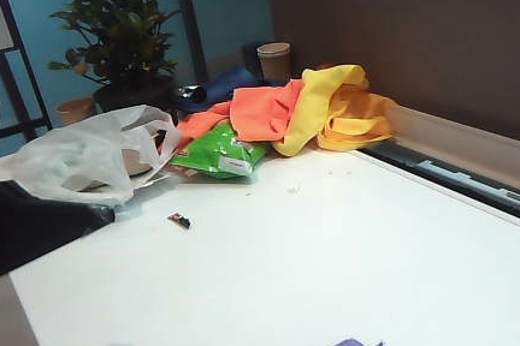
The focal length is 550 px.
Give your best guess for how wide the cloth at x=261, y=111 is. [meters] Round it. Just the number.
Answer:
0.11
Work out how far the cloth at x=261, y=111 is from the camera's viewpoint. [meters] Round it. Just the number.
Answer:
0.98
